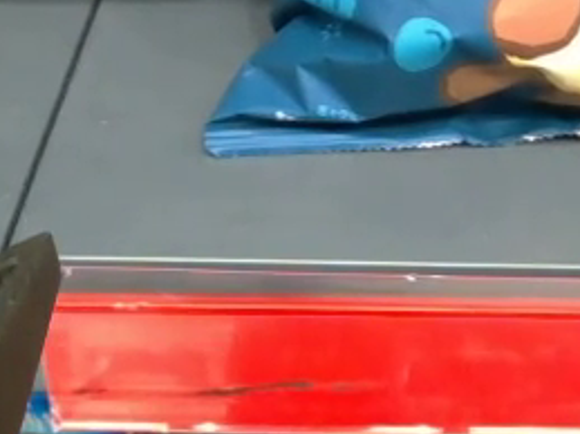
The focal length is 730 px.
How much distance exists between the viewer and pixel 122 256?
19.6 cm

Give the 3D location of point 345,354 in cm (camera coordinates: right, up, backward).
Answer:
(1.5, -3.6, -19.0)

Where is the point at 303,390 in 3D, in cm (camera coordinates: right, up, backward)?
(0.4, -4.7, -19.4)

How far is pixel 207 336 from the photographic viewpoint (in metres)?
0.190

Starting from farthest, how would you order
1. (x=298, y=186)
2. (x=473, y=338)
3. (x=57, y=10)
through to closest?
1. (x=57, y=10)
2. (x=298, y=186)
3. (x=473, y=338)

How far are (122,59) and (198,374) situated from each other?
0.124 meters

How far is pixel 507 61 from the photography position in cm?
19.4

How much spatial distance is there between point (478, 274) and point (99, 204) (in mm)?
107

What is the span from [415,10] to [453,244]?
2.42 inches

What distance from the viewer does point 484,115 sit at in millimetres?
225

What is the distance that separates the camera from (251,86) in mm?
222

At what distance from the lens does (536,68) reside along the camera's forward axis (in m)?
0.194

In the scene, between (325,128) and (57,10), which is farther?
(57,10)

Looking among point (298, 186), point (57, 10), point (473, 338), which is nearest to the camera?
point (473, 338)

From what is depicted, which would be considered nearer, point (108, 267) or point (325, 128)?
point (108, 267)

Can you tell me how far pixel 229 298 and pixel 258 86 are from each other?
0.225ft

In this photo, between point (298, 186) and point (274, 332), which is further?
point (298, 186)

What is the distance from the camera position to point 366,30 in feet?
0.651

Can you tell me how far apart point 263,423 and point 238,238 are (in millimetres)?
51

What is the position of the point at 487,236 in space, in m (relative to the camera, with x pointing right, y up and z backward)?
(0.054, -0.005, -0.199)

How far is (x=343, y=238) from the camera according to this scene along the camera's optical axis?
0.654 feet

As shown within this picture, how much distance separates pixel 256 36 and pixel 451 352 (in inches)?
5.51

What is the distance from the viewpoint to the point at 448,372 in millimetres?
190
